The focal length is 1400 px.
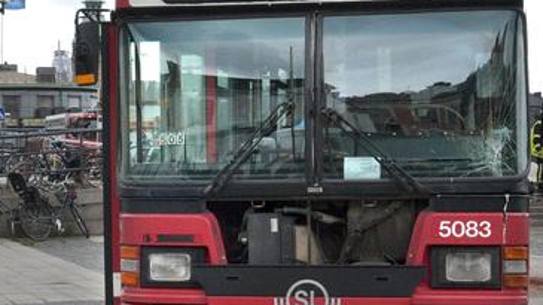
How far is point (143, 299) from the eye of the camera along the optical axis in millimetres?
8557

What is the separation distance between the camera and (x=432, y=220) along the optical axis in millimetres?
8272

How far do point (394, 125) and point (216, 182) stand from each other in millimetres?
1131

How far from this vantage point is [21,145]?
25274mm

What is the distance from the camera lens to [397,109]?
27.7 ft

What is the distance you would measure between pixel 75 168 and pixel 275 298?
54.0ft

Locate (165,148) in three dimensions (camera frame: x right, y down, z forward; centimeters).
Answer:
(-65, -3, 866)

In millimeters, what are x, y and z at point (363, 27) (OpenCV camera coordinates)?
(567, -768, 8599)

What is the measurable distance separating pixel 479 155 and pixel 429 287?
85cm

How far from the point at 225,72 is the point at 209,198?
0.80m

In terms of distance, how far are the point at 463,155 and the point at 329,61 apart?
3.25ft

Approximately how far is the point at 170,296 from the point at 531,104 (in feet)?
8.31

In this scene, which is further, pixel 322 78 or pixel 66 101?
pixel 66 101

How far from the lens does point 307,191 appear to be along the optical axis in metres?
8.39

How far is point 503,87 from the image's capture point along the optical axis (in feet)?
27.8

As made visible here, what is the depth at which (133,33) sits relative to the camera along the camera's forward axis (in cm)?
878

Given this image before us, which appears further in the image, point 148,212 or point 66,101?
point 66,101

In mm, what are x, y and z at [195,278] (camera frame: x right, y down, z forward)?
(-459, 765, 8459)

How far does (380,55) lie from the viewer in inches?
336

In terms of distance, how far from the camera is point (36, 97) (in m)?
56.9
